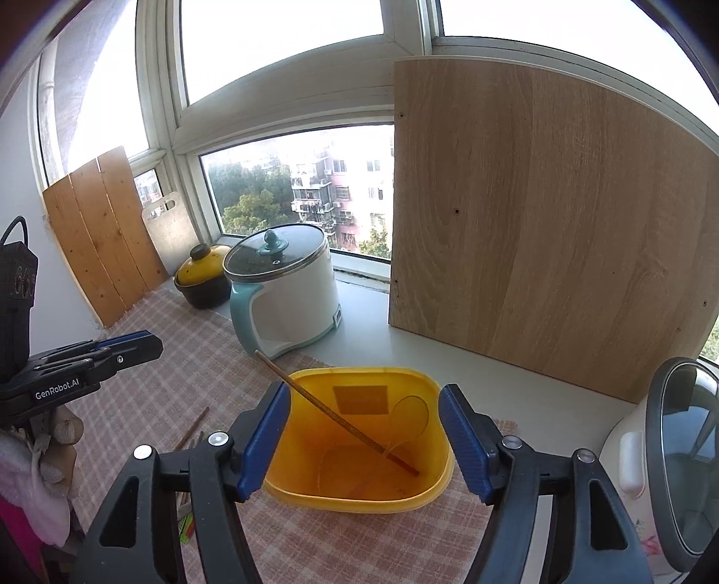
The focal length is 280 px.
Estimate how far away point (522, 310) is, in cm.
33.2
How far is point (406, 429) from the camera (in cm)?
26.5
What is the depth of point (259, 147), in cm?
53.6
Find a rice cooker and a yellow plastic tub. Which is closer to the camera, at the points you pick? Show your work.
Rice cooker: at (283, 297), depth ≈ 36.9 cm
Yellow plastic tub: at (363, 396), depth ≈ 25.1 cm
Comparison: 25.1 < 36.9
Closer: yellow plastic tub
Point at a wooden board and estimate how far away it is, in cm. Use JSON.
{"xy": [555, 238], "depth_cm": 26.4}
